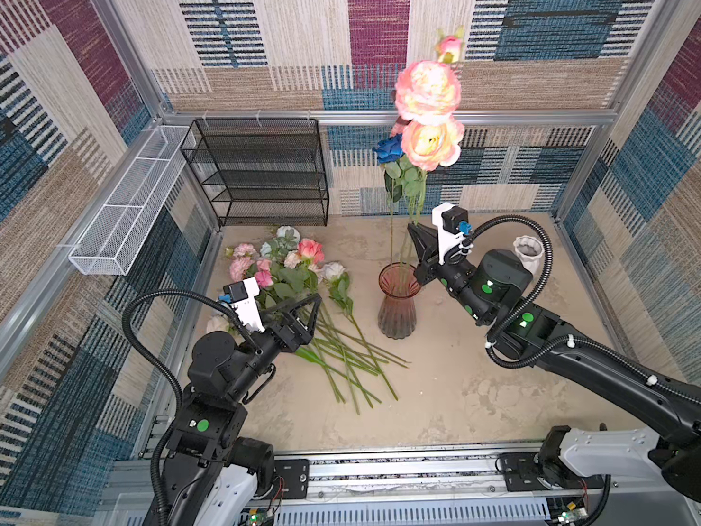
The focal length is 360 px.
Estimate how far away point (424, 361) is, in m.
0.898
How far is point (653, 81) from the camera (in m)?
0.865
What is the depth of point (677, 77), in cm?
79.2
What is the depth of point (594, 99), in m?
0.975
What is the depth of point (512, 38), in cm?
84.6
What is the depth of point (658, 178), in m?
0.846
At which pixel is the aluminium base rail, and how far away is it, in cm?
(455, 482), 74.1 cm
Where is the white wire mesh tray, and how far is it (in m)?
(143, 185), 0.834 m
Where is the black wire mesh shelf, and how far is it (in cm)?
(254, 172), 112.7 cm
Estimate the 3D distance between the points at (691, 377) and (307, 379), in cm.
84.8
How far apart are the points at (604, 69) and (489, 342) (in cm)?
83.1
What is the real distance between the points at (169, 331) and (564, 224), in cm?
130.3
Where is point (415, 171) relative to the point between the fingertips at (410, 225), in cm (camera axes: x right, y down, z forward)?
2.2, -12.0, 10.6
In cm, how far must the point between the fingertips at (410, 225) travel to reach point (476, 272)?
17.7
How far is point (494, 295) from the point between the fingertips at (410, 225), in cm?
21.1
